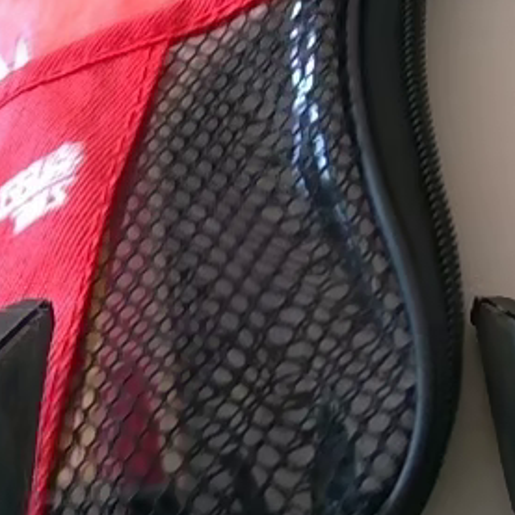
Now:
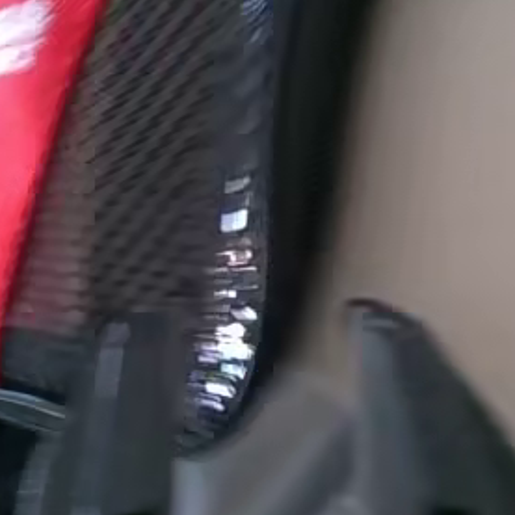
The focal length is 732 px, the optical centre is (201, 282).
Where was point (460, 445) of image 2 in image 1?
on the gripper
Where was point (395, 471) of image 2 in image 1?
on the gripper
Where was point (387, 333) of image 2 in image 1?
on the gripper
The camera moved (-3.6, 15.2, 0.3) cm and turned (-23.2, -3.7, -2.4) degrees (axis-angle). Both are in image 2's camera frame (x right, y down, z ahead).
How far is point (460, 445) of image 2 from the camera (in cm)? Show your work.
In image 1: it moves with the camera, so can't triangulate
Depth: about 8.5 cm
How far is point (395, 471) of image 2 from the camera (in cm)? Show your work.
In image 1: it moves with the camera, so can't triangulate
Depth: about 8.8 cm
